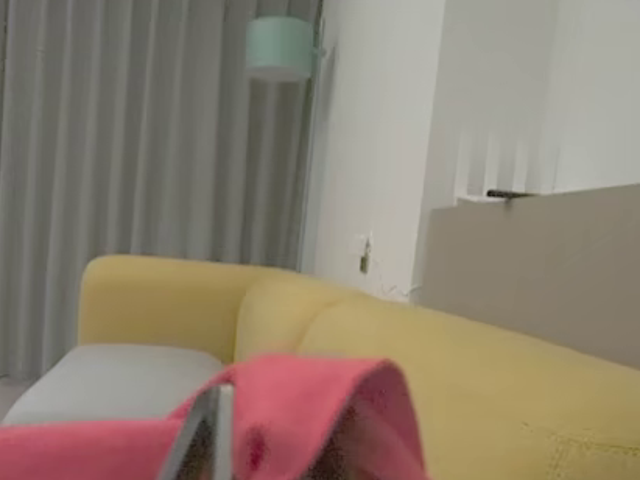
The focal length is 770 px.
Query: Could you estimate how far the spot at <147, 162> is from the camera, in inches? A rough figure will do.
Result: 141in or so.
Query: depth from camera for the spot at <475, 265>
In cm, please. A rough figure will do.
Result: I'd say 154cm.
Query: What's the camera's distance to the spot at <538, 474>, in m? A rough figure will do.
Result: Close to 0.56m.
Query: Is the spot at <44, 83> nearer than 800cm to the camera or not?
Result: Yes
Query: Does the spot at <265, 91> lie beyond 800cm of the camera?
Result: No
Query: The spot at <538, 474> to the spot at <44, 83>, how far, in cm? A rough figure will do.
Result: I'd say 339cm.
